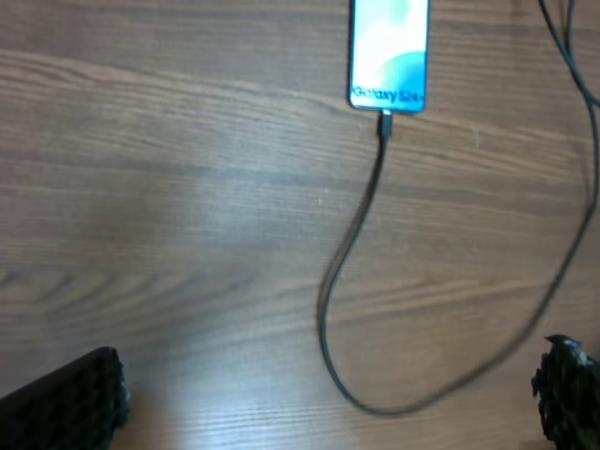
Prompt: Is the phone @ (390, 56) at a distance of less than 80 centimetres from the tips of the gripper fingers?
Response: Yes.

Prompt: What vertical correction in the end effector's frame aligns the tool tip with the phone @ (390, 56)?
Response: Up by 4.8 centimetres.

